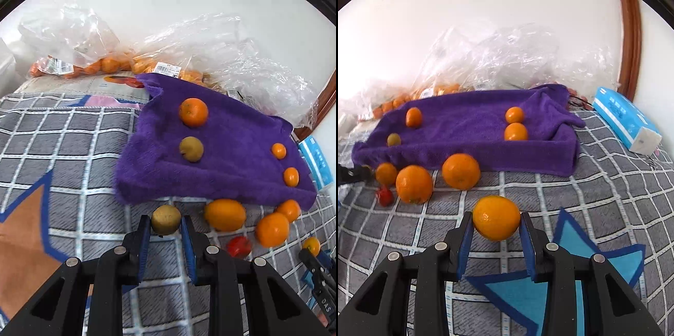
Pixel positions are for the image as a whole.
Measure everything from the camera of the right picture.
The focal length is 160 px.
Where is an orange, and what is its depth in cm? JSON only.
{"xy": [496, 218], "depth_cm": 9.8}
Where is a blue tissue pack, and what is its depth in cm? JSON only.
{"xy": [625, 119], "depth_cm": 19.3}
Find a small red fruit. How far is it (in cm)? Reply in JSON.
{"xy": [385, 197], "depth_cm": 15.5}
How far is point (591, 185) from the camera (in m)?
0.16
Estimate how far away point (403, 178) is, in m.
0.14
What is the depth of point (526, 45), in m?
0.24
